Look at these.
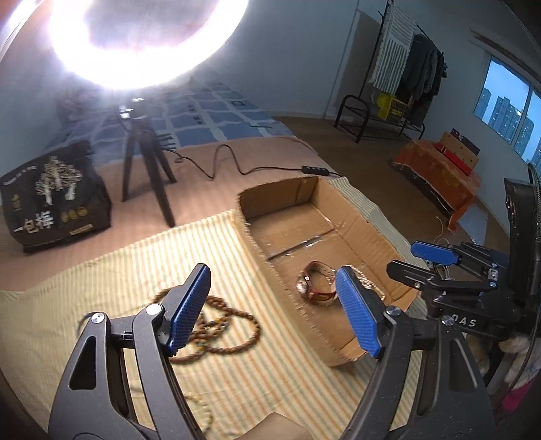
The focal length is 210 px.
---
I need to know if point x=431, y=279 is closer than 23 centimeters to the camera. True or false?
true
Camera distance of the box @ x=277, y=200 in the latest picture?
Depth: 35.2 centimeters.
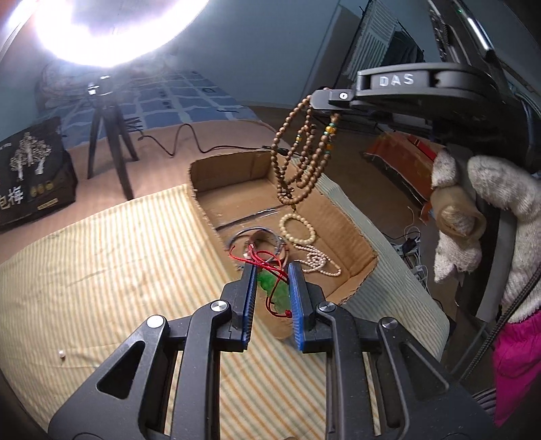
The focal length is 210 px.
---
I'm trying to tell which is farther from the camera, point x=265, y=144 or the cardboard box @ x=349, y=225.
point x=265, y=144
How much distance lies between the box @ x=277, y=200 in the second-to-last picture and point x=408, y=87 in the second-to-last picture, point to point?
approx 220.3 centimeters
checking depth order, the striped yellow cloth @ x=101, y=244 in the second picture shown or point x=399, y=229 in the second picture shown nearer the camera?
Pretty sure it's the striped yellow cloth @ x=101, y=244 in the second picture shown.
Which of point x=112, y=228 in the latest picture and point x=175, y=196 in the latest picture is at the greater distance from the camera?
I think point x=175, y=196 in the latest picture.
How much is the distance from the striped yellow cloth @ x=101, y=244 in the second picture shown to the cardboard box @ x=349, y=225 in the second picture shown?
Close to 35.6 centimeters.
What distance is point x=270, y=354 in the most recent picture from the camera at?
Somewhere near 19.5 centimeters.
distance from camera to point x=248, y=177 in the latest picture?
Somewhere near 37.6 centimeters.
